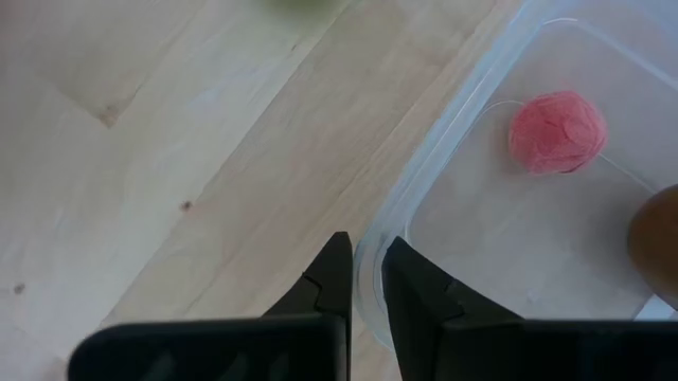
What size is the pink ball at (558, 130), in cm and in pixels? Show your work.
Actual size: about 2.9 cm
Edge pixels: (558, 92), (558, 171)
Apparent size = 171 - 92 = 79 px
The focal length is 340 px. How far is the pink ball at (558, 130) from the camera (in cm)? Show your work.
Depth = focal length * actual size / apparent size = 340 * 2.9 / 79 = 12.5 cm
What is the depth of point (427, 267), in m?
0.080
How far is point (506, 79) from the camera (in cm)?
14.0
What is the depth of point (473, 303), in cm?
6.4
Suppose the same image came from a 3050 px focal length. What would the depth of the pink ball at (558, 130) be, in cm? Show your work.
Depth = focal length * actual size / apparent size = 3050 * 2.9 / 79 = 112.0 cm
